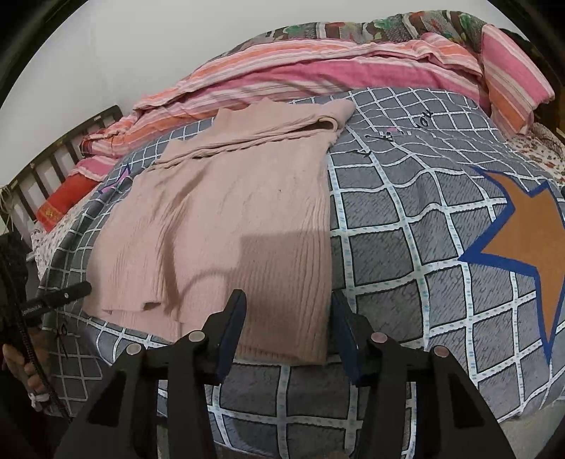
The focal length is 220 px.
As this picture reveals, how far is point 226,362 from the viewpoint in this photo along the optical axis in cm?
7.2

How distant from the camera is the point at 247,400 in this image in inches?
4.04

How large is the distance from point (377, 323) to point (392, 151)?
17.3cm

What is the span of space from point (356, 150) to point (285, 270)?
0.16m

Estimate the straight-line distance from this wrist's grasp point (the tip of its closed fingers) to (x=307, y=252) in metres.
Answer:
0.03

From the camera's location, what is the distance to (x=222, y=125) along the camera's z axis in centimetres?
44.5

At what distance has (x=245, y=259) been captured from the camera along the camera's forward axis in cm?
14.0

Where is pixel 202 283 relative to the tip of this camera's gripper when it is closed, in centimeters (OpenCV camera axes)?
(-6.1, -0.6, 1.4)

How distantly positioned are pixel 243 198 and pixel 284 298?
0.335ft

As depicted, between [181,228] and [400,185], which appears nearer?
[400,185]

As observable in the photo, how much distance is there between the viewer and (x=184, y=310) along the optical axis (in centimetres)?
14.3

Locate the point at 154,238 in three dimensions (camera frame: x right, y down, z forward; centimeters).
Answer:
(-12.2, -0.1, 17.5)

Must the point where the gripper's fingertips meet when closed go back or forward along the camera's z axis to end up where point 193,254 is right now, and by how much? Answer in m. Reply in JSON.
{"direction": "forward", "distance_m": 0.029}

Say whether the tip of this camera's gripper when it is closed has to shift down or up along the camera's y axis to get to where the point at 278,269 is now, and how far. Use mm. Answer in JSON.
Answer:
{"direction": "up", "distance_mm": 19}

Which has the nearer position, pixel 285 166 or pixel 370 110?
pixel 285 166

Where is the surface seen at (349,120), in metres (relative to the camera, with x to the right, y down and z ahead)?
(0.108, -0.206, 0.323)

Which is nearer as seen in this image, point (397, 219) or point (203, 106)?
point (397, 219)

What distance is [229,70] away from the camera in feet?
1.40

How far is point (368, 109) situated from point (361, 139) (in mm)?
172

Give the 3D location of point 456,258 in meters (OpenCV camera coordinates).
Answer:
(0.103, 0.011, 0.103)

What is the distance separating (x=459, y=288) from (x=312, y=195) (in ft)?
0.40

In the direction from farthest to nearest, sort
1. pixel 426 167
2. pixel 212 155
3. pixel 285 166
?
pixel 212 155 → pixel 285 166 → pixel 426 167

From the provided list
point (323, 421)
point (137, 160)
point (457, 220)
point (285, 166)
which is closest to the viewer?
point (323, 421)

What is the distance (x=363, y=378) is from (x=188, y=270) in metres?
0.14

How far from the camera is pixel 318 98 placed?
406mm

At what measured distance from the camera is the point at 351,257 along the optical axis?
0.13 meters

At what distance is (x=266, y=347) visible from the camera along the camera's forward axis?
4.59 inches
